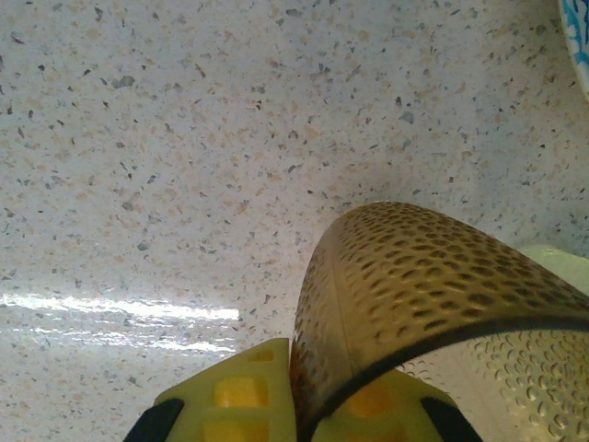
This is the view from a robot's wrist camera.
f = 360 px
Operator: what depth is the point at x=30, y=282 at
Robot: Looks like 14.3 cm.
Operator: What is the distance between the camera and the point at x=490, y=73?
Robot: 13.1 cm or so.
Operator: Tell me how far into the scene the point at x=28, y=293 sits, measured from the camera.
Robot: It's about 14.5 cm away.
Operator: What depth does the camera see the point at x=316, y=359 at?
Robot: 6.7 cm, roughly.
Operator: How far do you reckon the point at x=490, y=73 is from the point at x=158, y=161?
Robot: approx 12.6 cm
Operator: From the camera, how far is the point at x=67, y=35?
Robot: Close to 11.5 cm.
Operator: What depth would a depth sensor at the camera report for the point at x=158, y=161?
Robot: Approximately 13.2 cm.
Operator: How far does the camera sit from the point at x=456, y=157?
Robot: 14.2 cm, roughly.
